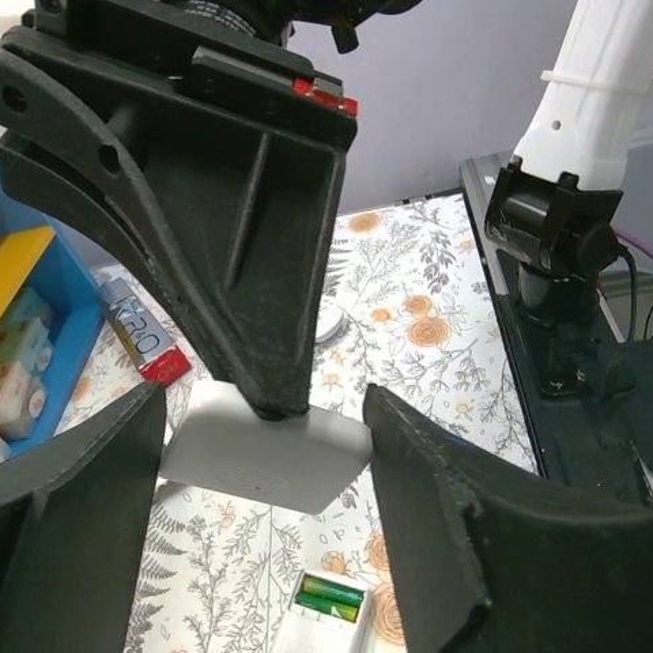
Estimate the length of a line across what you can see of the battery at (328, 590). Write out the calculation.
Physical span ≈ 4.3 cm
Edge pixels: (302, 582), (362, 600)
Span in pixels = √((362 − 302)² + (600 − 582)²) = 63 px
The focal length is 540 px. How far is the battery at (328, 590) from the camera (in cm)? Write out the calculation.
Distance from the camera = focal length × physical span / span in pixels = 540 × 4.3 / 63 = 36.9 cm
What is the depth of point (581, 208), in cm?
37.6
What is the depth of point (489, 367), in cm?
47.0
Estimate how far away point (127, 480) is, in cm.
10.9
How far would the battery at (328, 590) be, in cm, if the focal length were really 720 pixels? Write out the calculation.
Distance from the camera = focal length × physical span / span in pixels = 720 × 4.3 / 63 = 49.1 cm
